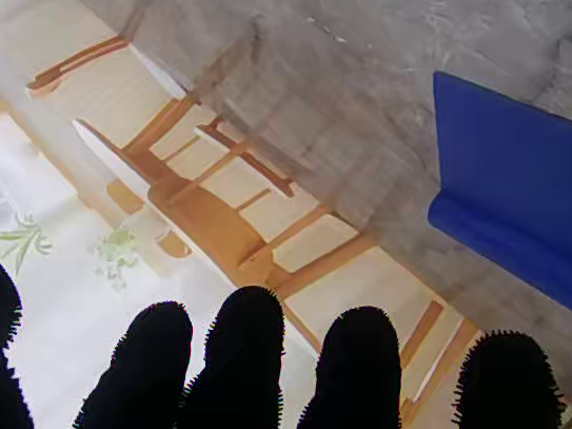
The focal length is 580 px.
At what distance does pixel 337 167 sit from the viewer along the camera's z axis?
0.478 meters

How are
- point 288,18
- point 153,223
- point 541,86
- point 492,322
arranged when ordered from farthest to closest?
point 153,223, point 492,322, point 288,18, point 541,86

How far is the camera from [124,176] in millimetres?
628

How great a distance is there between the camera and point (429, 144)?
0.333 metres

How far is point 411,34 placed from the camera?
26.8 centimetres

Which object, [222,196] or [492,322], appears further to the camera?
[222,196]

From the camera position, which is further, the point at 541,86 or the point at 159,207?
the point at 159,207

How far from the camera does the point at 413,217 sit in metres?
0.436

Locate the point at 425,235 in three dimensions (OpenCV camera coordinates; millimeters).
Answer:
(99, 16, 443)

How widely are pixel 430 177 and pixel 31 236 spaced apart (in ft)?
1.385

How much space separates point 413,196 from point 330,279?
16.1 cm

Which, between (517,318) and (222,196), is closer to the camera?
(517,318)

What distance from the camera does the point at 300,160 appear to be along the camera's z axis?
0.545 metres

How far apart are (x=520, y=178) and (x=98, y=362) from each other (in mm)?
376

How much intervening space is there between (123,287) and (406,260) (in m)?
0.262

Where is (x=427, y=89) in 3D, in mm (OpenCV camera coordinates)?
(65, -58, 292)

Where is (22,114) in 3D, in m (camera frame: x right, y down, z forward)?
(-0.326, -0.125, 0.684)

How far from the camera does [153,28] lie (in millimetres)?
592

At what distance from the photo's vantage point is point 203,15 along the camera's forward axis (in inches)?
17.57

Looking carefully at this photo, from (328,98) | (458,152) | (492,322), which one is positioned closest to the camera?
(458,152)

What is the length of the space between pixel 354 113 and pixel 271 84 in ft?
0.332

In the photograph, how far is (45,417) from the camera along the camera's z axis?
1.528 ft

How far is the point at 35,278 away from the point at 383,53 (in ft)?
1.361
